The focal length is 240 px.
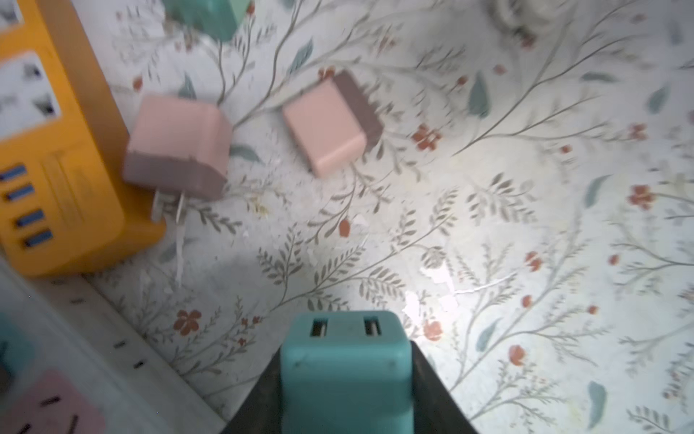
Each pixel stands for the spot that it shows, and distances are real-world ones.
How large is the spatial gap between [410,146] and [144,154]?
0.149 metres

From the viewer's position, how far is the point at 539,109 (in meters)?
0.175

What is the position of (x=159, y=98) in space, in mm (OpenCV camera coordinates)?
(-97, -57, 126)

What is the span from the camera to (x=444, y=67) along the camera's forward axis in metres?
0.172

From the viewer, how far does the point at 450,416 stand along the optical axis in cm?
6.1

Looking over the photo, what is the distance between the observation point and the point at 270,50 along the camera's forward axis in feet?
0.527

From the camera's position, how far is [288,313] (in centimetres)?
14.2

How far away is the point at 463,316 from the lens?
0.152 m

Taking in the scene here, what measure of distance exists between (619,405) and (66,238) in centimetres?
32.2

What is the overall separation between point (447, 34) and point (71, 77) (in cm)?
22.4

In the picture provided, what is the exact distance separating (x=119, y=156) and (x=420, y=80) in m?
0.186

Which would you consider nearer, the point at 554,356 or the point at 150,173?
the point at 150,173

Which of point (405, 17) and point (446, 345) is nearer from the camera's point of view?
point (446, 345)

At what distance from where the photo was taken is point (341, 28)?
0.550 ft

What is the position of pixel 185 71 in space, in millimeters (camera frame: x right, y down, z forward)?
(-102, -85, 153)

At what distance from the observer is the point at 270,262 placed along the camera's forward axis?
0.145 metres

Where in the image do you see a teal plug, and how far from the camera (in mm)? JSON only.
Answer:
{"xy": [347, 361], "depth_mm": 71}

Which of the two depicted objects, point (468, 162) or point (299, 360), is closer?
point (299, 360)
